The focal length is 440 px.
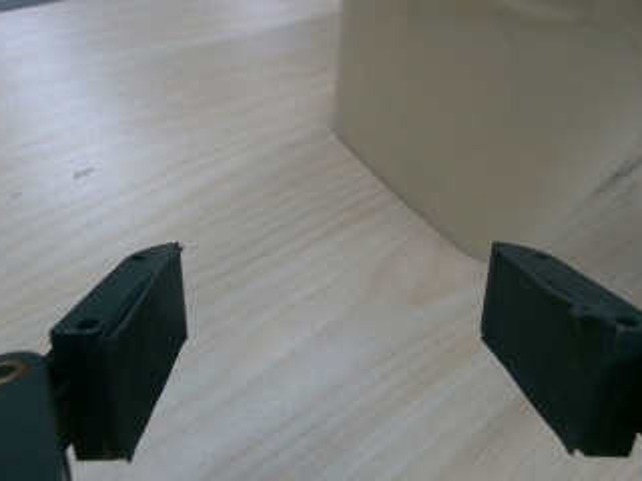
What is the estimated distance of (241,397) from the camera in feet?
0.527

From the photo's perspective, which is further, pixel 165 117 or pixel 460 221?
pixel 165 117

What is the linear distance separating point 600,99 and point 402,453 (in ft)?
0.442

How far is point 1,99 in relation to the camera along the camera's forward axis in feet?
0.828

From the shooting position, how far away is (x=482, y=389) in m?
0.173

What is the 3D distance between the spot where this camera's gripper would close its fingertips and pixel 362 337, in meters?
0.076

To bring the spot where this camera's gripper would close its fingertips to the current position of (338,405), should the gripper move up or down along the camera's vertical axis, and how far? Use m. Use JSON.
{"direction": "down", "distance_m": 0.054}

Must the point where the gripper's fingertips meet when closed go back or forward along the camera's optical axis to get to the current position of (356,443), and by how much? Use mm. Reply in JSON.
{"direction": "forward", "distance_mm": 42}

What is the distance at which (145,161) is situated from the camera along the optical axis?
9.12 inches

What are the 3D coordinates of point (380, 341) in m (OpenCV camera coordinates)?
(0.024, 0.042, 0.181)

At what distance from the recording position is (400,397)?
167mm

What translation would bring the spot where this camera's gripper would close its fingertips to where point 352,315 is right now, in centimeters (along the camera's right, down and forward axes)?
(0.8, 2.5, 7.3)

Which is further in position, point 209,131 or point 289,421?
point 209,131

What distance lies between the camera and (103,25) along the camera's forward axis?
31.6 centimetres

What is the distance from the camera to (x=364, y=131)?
0.760ft

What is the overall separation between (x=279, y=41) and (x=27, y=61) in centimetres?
17.3

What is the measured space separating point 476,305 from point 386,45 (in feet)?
0.400

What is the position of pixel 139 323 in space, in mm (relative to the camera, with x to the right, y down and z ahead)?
(-31, 14, 73)

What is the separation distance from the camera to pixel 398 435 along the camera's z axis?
0.520ft

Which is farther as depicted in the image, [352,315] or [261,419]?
[352,315]

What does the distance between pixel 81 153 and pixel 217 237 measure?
0.097 m

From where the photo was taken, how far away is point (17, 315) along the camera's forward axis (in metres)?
0.171

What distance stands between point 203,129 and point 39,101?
4.08 inches

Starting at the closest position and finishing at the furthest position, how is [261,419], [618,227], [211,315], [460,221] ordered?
[261,419] → [211,315] → [460,221] → [618,227]

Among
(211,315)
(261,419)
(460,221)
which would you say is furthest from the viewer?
(460,221)

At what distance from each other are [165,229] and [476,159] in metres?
0.143

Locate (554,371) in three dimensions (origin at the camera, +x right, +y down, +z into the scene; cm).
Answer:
(4.1, 2.3, 7.7)
